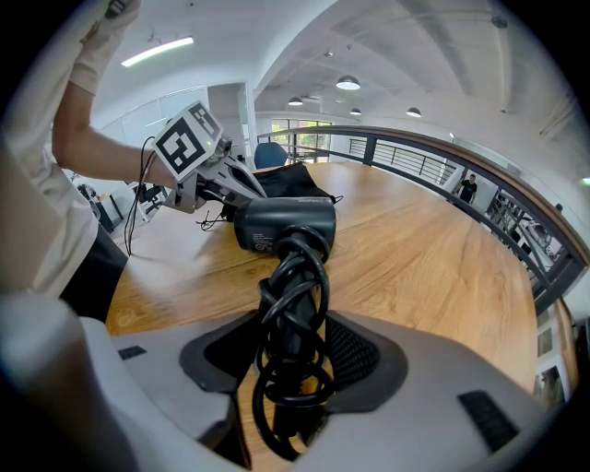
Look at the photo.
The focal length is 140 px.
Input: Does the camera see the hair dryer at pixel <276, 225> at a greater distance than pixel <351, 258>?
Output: no
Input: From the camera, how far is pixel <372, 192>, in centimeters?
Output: Estimated at 36.7 cm.
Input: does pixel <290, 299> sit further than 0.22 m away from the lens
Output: no
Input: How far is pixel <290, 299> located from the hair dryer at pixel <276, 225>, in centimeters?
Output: I'd say 7.3 cm.
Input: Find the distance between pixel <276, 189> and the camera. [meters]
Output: About 0.351 m from the camera.
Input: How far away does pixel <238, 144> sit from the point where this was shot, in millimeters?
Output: Roughly 4301 mm.
